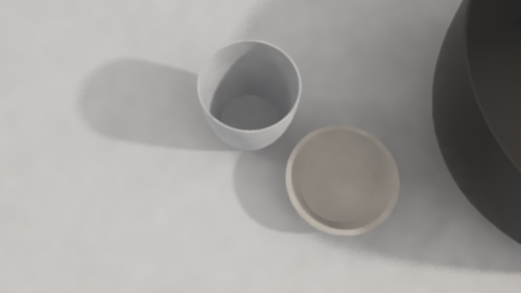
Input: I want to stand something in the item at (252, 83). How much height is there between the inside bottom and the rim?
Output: Approx. 6.2 cm
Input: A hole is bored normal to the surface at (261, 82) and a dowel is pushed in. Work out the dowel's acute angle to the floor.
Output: Approx. 15 deg
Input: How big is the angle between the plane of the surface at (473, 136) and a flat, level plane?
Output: Approx. 88 deg
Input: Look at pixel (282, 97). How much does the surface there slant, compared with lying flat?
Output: Approx. 76 deg
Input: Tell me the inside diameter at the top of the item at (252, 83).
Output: Approx. 6.6 cm
